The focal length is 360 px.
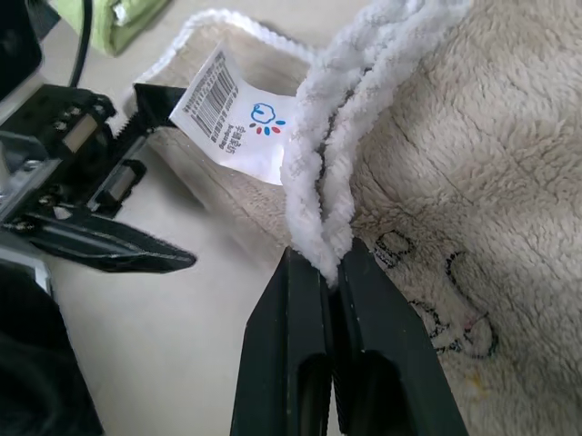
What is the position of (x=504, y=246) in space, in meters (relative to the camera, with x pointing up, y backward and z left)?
(-0.008, -0.093, -0.057)

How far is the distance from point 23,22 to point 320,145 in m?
0.13

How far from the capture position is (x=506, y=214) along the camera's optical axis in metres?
0.09

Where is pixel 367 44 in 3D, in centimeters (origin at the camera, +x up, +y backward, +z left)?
(4.3, -8.7, -2.0)

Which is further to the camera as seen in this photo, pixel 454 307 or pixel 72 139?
pixel 72 139

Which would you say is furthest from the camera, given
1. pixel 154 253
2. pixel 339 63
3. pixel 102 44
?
pixel 102 44

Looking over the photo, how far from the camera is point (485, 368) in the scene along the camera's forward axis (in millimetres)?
90

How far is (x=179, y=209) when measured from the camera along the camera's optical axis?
21.3cm

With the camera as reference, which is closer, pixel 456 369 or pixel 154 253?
pixel 456 369

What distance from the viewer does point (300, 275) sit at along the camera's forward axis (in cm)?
7.2

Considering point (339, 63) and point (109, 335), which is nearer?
point (339, 63)

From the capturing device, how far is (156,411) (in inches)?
6.92

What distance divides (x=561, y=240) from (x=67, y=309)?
10.56 inches

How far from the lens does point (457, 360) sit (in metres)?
0.09

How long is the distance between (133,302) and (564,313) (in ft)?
0.67

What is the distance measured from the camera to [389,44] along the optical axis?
3.48 inches

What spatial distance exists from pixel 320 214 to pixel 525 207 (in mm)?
55

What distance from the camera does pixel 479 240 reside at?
9.6 cm

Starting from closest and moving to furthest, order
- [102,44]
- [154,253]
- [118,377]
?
[154,253] → [118,377] → [102,44]

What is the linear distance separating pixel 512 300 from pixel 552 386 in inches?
0.81

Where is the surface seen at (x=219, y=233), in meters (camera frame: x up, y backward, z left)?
(-0.009, -0.189, 0.035)

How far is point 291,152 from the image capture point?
0.08 m
